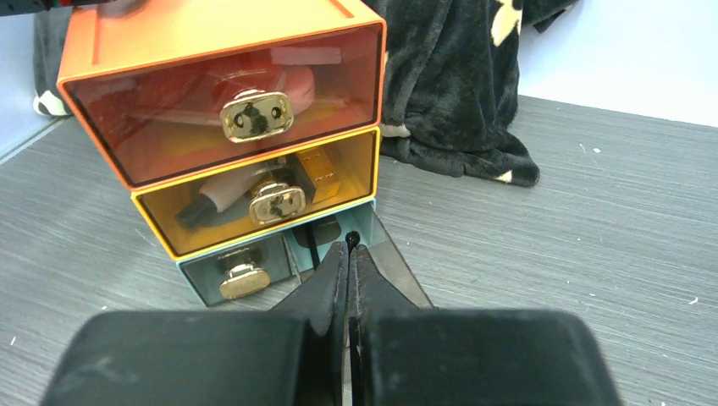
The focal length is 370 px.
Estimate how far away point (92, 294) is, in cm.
33.2
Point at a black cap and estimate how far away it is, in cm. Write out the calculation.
Position in the image: (201, 209)
Edges: (182, 226), (212, 201)
Apparent size = sqrt((212 - 182)^2 + (226 - 201)^2) = 39 px
Physical size ≈ 2.7 cm
Distance from the camera = focal length * physical size / apparent size = 370 * 2.7 / 39 = 25.6 cm
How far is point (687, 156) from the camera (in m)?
0.454
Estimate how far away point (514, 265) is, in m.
0.350
